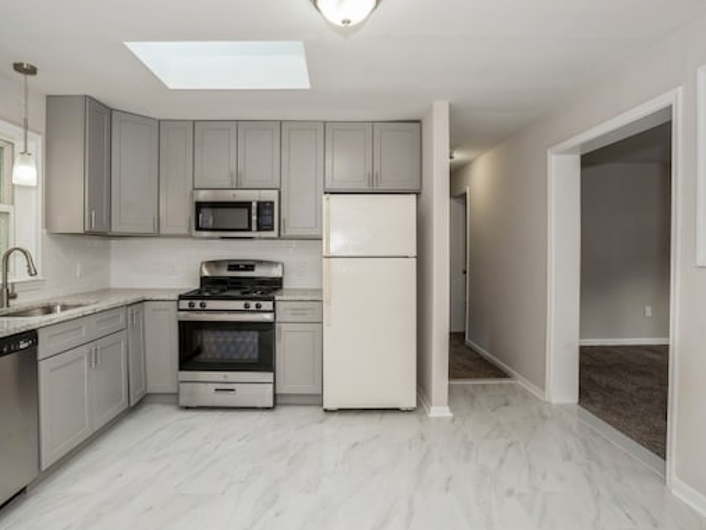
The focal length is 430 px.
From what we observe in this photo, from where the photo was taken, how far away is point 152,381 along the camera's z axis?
11.4 ft

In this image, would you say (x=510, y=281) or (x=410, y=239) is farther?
(x=510, y=281)

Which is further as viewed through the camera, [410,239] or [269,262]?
[269,262]

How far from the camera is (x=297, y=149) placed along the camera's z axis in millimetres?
3713

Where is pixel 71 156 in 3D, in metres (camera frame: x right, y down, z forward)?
(-2.08, -0.80, 3.13)

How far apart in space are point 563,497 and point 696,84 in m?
2.13

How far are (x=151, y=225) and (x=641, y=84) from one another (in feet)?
11.9

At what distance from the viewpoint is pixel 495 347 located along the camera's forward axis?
4819 millimetres

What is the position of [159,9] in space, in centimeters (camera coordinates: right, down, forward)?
(-91, -120, 198)

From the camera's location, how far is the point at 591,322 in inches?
227

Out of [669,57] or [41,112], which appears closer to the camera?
[669,57]

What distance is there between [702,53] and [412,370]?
2.52m

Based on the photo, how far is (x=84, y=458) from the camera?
2609 mm

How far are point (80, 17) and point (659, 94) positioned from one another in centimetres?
298

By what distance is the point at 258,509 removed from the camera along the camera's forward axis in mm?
2144

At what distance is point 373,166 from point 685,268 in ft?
7.47

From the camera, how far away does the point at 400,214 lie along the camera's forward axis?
332 centimetres

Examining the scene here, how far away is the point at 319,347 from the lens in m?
3.47

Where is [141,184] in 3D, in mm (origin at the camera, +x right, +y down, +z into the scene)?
(-1780, -673, 3586)

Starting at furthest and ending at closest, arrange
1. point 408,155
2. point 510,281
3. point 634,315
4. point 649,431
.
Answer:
1. point 634,315
2. point 510,281
3. point 408,155
4. point 649,431

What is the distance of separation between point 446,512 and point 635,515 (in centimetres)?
89

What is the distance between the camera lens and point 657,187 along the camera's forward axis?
5745 mm

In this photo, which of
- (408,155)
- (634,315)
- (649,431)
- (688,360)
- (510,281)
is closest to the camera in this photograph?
(688,360)
